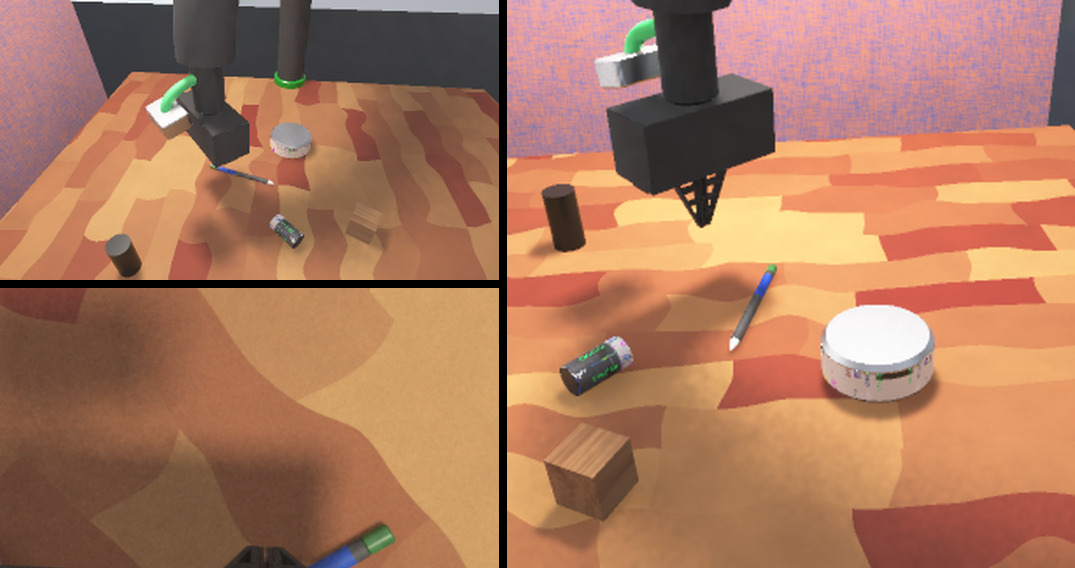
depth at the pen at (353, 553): 186 millimeters
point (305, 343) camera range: 178 millimeters
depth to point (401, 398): 182 millimeters
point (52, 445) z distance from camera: 185 millimeters
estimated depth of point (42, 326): 176 millimeters
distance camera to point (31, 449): 186 millimeters
